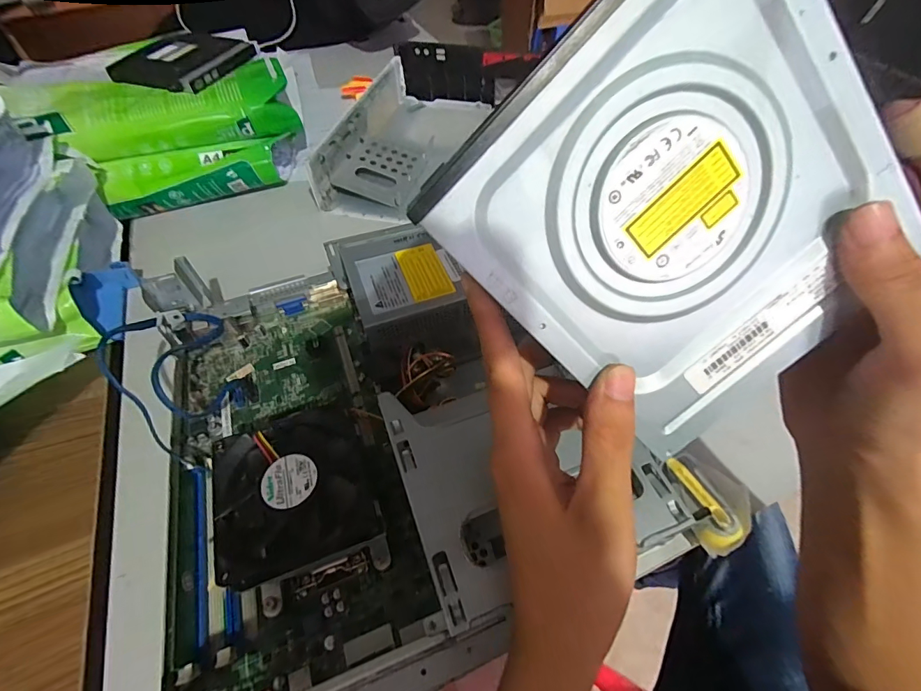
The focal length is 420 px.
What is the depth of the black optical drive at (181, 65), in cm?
56.1
